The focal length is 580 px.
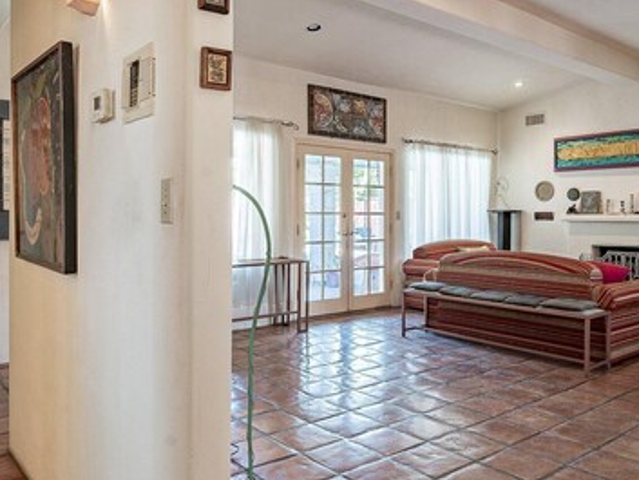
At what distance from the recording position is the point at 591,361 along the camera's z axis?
14.5 ft

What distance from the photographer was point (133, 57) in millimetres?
1687

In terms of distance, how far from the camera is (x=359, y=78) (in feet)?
21.9

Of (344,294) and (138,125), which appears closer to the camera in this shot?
(138,125)

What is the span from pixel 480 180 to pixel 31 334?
6.85 metres

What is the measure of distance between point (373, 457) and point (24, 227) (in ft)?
6.44

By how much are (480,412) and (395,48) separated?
3.87 meters

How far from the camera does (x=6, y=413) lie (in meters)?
3.49

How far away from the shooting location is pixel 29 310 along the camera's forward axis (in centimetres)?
262

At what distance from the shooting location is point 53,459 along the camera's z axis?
2.33 m

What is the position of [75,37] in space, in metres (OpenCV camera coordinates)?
(-0.89, -0.74, 2.10)

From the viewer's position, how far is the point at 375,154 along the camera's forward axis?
709 centimetres

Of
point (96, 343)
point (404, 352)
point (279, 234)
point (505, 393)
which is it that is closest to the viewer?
point (96, 343)

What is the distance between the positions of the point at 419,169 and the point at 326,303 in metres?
2.20

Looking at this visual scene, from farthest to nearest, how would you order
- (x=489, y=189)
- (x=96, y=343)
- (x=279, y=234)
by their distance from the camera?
(x=489, y=189), (x=279, y=234), (x=96, y=343)

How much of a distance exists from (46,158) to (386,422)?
2.24 m

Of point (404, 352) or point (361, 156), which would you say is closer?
point (404, 352)

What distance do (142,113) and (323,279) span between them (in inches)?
201

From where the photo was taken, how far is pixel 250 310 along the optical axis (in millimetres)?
5943

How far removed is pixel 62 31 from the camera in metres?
2.20

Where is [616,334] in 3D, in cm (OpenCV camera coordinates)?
(231, 73, 447)

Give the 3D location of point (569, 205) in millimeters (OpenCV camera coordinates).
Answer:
(3336, -464, 7620)

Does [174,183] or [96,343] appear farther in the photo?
[96,343]
